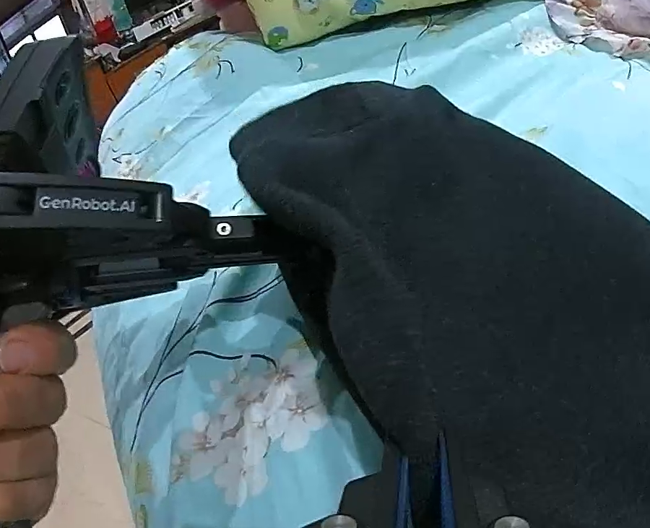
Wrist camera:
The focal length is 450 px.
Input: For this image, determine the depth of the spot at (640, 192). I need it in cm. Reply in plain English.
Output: Seen from the camera, the spot at (640, 192) lies at a depth of 19.4cm.
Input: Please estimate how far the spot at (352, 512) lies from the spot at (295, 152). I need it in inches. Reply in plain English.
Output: The straight-line distance between the spot at (352, 512) and the spot at (295, 152) is 6.1in.
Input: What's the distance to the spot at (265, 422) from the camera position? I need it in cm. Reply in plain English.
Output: From the lens, the spot at (265, 422) is about 17.4cm away.
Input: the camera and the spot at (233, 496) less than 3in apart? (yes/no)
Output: No.
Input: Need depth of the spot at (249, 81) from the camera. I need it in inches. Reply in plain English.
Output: In this image, the depth of the spot at (249, 81) is roughly 15.3in.
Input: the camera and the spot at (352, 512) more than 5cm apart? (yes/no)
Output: Yes.
